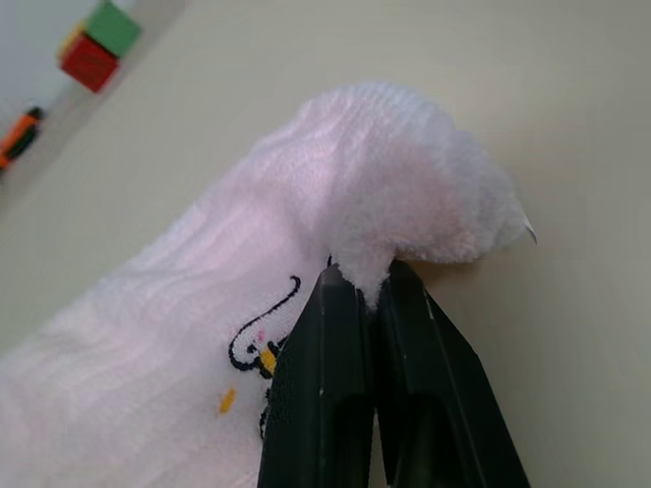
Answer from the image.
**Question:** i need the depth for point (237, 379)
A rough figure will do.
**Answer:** 10 cm

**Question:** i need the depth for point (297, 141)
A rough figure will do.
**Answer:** 13 cm

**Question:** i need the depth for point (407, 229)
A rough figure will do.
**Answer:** 8 cm

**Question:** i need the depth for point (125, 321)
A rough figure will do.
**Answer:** 14 cm

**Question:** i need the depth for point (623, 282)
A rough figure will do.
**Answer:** 8 cm

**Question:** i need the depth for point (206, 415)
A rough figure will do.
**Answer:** 10 cm

